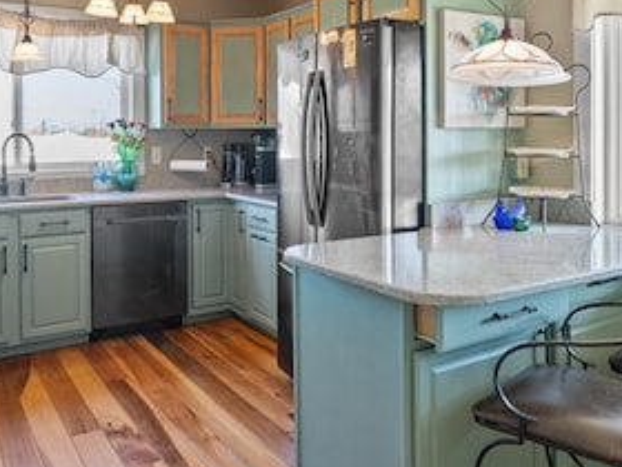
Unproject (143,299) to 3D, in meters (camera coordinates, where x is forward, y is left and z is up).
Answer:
(4.38, 1.08, -0.40)

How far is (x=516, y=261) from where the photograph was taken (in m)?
2.16

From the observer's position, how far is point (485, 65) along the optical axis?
83.2 inches

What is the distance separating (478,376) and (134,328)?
2931 millimetres

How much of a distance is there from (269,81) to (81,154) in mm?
1468

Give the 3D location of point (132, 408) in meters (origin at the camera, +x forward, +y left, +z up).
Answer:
(3.32, 0.85, -0.81)

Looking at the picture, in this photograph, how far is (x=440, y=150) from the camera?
300cm

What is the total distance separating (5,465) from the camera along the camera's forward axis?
9.22 ft

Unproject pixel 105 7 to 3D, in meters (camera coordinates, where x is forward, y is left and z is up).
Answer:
(2.98, 0.95, 1.06)

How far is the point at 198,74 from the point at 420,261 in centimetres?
312

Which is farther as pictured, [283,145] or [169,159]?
[169,159]

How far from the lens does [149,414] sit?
3238 millimetres

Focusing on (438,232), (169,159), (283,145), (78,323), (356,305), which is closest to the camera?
(356,305)

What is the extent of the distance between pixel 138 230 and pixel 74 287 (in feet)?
1.68

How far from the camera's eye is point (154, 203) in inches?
172

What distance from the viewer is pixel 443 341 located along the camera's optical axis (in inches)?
72.7

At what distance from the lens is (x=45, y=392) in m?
3.54

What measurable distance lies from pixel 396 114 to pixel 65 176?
283 centimetres

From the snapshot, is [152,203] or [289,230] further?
[152,203]

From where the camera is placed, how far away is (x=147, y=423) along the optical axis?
10.3ft

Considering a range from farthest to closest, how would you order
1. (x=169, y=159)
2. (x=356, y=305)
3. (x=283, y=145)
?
(x=169, y=159) > (x=283, y=145) > (x=356, y=305)

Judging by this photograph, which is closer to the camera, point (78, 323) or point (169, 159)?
point (78, 323)

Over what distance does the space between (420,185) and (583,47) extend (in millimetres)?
952
